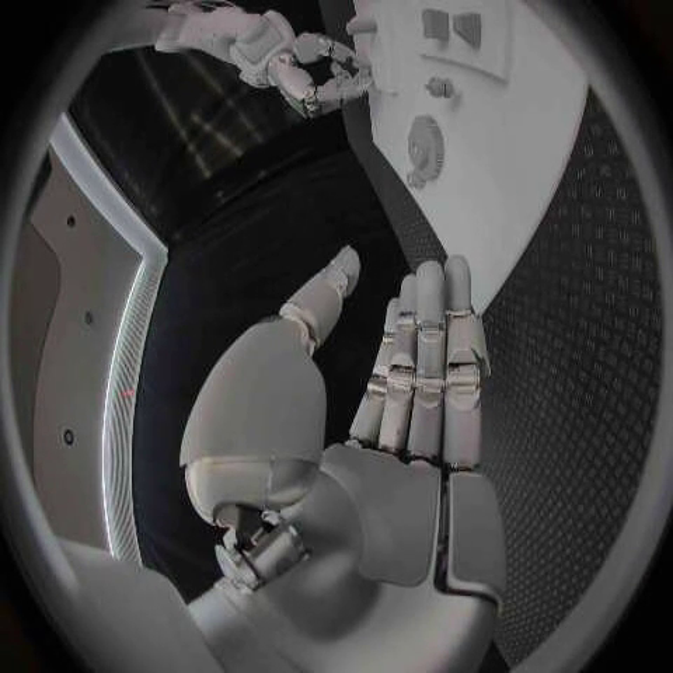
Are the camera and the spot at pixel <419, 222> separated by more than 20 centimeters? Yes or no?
yes

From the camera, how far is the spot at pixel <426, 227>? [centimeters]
24.9 centimeters

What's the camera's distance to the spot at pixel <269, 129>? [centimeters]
91.6 centimeters

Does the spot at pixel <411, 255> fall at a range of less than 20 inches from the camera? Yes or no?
yes

